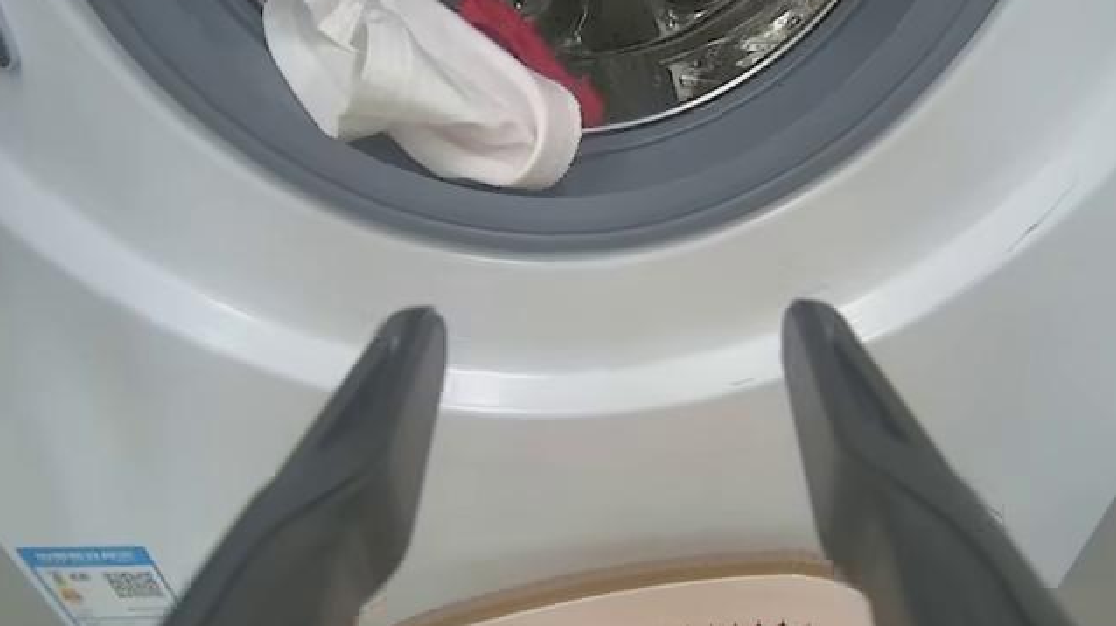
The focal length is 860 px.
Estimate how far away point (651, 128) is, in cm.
38.0
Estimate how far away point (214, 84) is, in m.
0.309
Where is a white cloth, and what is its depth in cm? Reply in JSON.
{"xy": [420, 86], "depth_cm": 30.9}
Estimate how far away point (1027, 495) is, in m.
0.460
